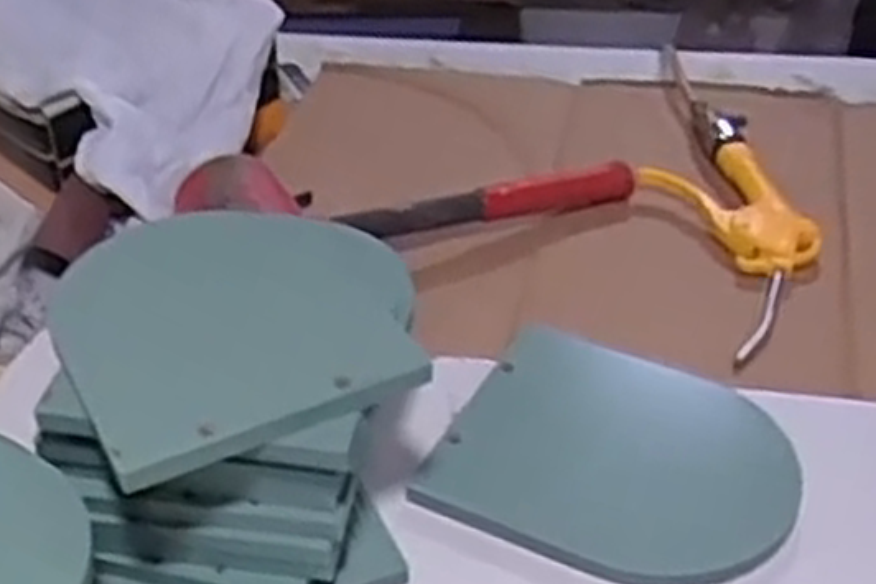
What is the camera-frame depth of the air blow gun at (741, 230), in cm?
85.8
